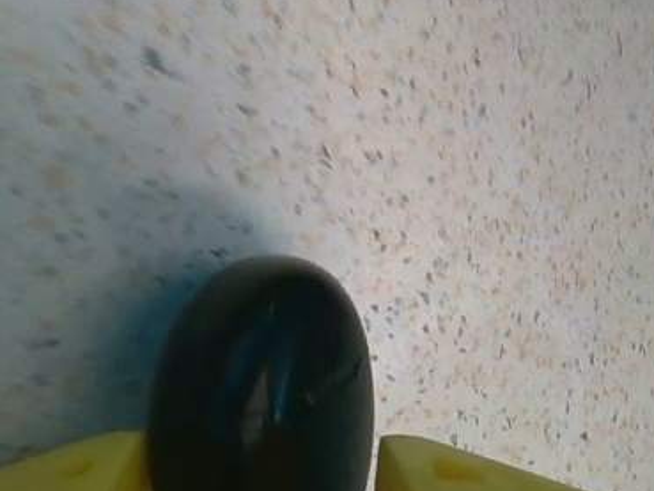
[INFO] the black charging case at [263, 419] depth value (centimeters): 9
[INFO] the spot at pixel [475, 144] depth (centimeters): 18
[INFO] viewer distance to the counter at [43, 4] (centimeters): 10
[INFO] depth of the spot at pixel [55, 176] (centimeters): 10
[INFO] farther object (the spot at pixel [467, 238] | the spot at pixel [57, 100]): spot at pixel [467, 238]
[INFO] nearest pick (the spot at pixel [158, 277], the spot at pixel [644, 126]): spot at pixel [158, 277]
